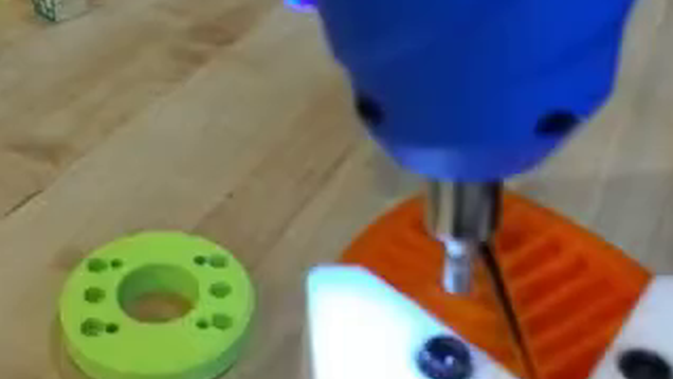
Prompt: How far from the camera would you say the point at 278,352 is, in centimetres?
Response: ~35.7 centimetres.

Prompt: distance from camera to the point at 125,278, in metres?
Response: ~0.358 metres.

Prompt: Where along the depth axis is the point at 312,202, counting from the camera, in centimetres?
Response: ~44.5 centimetres.

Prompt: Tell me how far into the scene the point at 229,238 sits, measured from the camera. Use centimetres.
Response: ~41.4 centimetres.

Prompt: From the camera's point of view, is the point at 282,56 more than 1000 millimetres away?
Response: Nope.

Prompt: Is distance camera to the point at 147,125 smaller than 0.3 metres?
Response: Nope.

